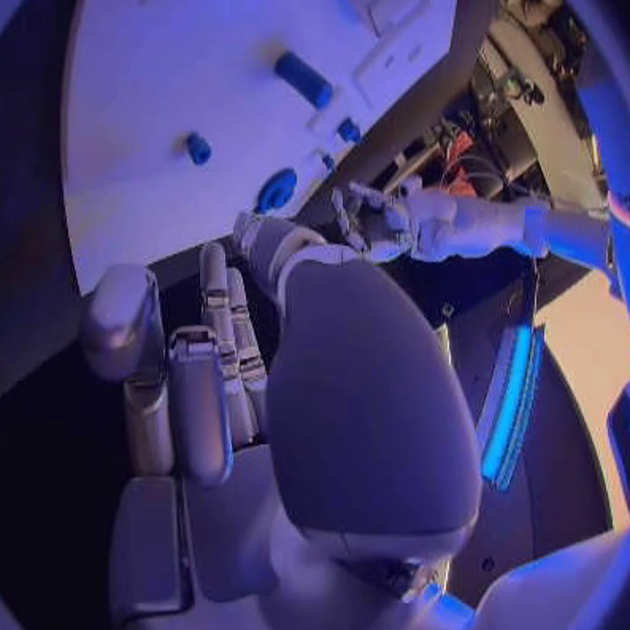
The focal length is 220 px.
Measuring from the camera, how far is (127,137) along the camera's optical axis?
0.237 ft

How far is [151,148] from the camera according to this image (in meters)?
0.09

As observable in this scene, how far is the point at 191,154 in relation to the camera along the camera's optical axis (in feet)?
0.35

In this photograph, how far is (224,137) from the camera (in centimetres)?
13.3

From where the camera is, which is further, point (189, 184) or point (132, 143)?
point (189, 184)

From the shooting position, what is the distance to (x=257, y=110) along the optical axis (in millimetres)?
134

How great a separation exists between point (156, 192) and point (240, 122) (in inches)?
3.07

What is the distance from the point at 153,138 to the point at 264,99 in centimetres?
8.6

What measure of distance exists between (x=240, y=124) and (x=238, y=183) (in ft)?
0.24

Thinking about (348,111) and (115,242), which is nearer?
(115,242)

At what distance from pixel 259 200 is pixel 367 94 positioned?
0.18 m

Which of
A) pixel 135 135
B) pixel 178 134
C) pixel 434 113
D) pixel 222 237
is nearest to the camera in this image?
pixel 135 135

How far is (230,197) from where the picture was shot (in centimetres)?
21.4

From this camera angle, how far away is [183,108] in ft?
0.29

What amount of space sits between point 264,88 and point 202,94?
0.164 feet

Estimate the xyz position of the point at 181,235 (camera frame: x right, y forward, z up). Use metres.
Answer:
(-0.143, 0.196, 0.070)

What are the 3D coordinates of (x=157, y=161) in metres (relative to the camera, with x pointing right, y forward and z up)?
(-0.102, 0.102, 0.083)

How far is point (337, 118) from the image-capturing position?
0.22 metres

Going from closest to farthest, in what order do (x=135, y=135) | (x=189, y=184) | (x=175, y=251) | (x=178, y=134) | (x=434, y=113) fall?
(x=135, y=135) < (x=178, y=134) < (x=189, y=184) < (x=175, y=251) < (x=434, y=113)

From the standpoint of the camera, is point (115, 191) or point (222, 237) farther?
point (222, 237)

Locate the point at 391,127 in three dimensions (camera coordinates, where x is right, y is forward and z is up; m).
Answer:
(0.167, 0.371, 0.312)

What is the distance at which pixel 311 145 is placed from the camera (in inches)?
9.47

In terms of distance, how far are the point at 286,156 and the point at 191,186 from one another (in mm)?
121
